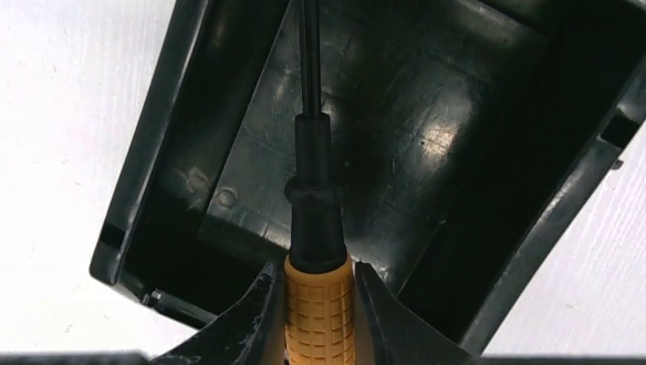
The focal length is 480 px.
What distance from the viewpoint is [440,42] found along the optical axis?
0.196m

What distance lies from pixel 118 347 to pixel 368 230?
15.2cm

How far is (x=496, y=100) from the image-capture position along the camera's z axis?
0.198m

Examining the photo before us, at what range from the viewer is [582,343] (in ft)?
0.719

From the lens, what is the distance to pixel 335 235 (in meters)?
0.136

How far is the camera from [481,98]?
19.8cm

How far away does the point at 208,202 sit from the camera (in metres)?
0.219

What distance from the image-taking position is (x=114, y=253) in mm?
148

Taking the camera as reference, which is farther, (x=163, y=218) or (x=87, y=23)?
(x=87, y=23)

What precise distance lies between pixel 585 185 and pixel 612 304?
0.122 meters

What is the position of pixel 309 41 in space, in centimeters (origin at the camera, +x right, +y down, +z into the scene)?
(-0.3, -3.5, 12.3)

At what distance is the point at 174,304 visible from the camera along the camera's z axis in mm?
194

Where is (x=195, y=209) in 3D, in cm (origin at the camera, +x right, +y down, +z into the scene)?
(-5.4, 1.2, 20.2)

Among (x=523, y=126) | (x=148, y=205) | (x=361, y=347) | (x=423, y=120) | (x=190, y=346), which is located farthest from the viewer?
(x=423, y=120)

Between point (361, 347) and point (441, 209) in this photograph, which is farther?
point (441, 209)

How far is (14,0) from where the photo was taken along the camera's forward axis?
0.216 meters

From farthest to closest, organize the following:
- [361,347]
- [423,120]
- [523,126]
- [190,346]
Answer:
1. [423,120]
2. [523,126]
3. [361,347]
4. [190,346]

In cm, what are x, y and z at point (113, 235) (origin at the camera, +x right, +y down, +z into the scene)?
(-6.4, 1.6, 14.6)

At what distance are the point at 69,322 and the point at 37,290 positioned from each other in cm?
2.4

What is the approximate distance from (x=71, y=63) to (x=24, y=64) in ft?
0.075

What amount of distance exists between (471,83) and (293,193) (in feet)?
0.340

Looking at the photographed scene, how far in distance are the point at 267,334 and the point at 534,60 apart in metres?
0.159
